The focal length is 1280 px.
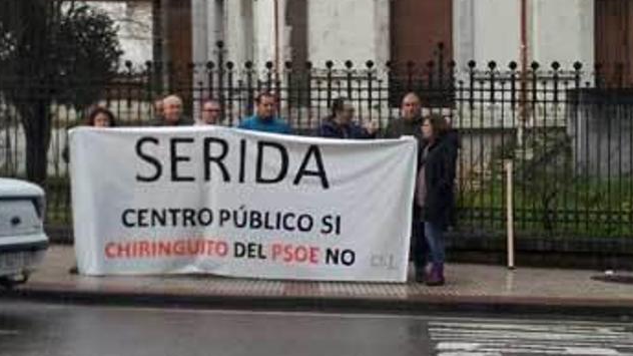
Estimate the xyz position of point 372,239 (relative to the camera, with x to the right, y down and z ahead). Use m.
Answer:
(0.55, 0.61, 12.79)

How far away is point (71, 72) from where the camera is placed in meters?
21.2

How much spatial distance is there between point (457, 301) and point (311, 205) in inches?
72.3

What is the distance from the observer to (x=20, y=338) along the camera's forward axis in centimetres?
943

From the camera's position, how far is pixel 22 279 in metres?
10.5

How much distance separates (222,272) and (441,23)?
11581 mm

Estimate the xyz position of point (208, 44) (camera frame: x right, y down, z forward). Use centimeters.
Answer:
(-250, -309, 2976)

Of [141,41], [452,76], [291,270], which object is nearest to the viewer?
[291,270]

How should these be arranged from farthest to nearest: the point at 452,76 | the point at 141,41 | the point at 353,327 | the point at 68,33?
the point at 141,41, the point at 68,33, the point at 452,76, the point at 353,327

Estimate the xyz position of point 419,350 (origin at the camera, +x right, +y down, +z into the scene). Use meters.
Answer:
(0.75, 1.26, 9.42)

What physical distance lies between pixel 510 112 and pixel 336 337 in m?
8.72

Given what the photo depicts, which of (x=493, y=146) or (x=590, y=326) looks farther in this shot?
(x=493, y=146)

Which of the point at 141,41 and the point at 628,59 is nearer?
the point at 628,59

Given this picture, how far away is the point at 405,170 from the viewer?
42.0 feet

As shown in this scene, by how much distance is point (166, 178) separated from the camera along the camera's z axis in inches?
504

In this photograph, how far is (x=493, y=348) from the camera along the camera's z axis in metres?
9.61

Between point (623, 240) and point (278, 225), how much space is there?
14.0 feet

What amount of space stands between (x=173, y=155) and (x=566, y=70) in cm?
1163

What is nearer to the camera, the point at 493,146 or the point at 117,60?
the point at 493,146

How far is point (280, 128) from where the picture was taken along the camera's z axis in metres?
13.3

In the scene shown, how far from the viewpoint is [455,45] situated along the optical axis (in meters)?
23.1

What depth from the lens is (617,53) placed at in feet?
79.1

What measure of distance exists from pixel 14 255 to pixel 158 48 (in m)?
23.1
